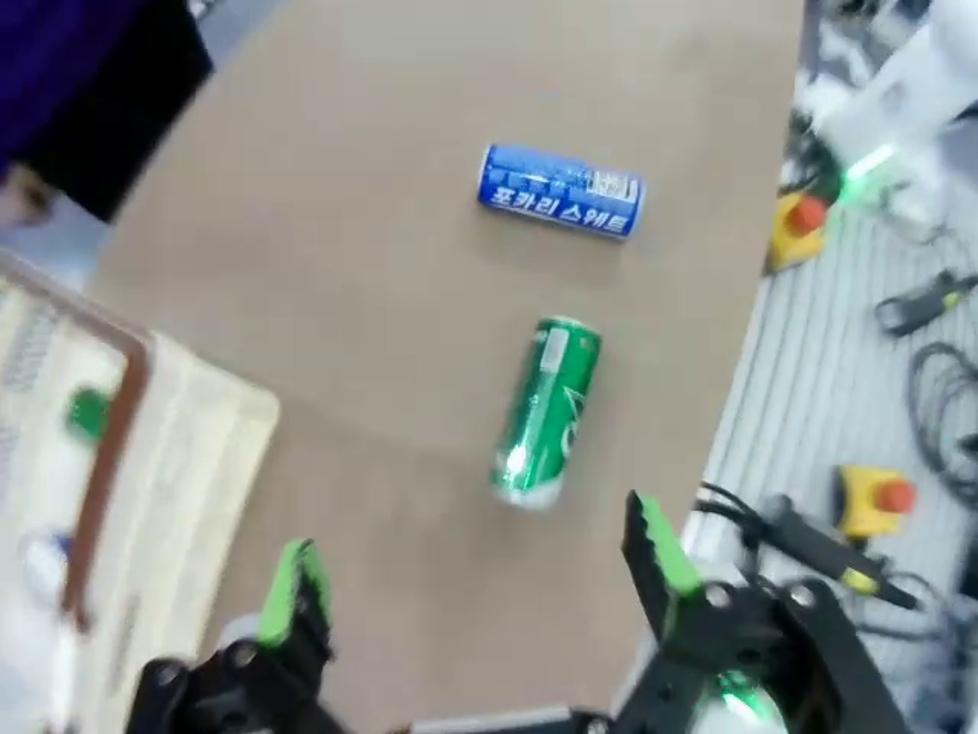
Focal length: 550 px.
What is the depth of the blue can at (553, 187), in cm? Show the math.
Physical span ≈ 13.1 cm
Endpoints: (482, 170), (641, 209)
Span in pixels = √((641 - 482)² + (209 - 170)²) = 164 px
Depth = focal length · physical span / span in pixels = 550 · 13.1 / 164 = 43.9 cm
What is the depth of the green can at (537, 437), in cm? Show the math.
Physical span ≈ 14.0 cm
Endpoints: (518, 505), (571, 320)
Span in pixels = √((571 - 518)² + (505 - 320)²) = 192 px
Depth = focal length · physical span / span in pixels = 550 · 14.0 / 192 = 40.1 cm
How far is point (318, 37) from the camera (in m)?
0.493
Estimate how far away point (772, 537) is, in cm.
53.4
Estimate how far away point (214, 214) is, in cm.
45.2
